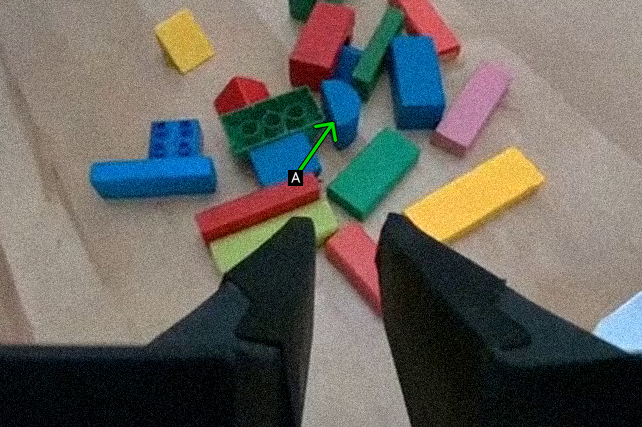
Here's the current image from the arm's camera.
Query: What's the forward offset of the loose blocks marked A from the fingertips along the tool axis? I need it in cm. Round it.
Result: 24
